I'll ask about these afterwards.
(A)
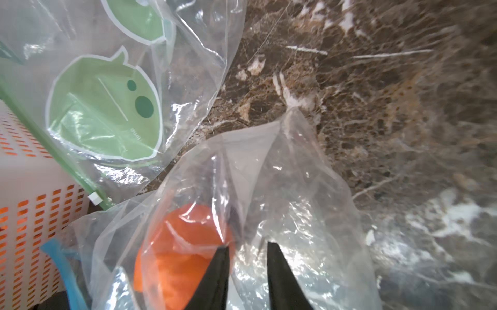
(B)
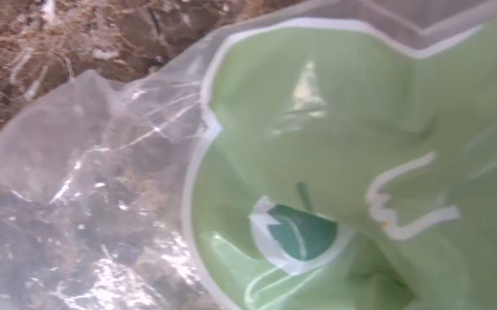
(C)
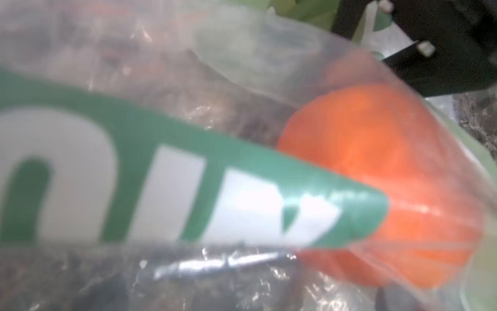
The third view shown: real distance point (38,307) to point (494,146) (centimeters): 28.4
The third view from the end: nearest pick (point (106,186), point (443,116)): point (443,116)
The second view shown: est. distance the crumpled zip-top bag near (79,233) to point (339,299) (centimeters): 13.6
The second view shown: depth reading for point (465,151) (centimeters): 10.6
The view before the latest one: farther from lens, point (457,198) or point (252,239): point (252,239)
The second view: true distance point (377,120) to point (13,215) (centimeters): 19.6
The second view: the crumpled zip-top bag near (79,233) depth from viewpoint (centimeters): 18.4
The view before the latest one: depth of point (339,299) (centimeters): 17.0
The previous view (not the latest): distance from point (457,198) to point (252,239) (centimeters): 8.8
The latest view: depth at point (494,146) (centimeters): 19.5
